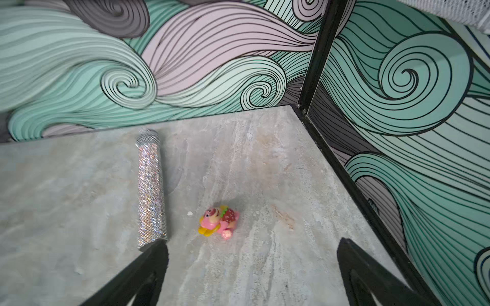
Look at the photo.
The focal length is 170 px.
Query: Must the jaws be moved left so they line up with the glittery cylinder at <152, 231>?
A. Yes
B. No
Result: A
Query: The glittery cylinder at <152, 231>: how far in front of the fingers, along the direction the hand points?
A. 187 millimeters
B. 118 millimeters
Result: B
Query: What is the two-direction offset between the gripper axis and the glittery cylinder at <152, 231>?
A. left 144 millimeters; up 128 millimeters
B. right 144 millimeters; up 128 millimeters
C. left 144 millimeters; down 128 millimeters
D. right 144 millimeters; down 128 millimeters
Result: C
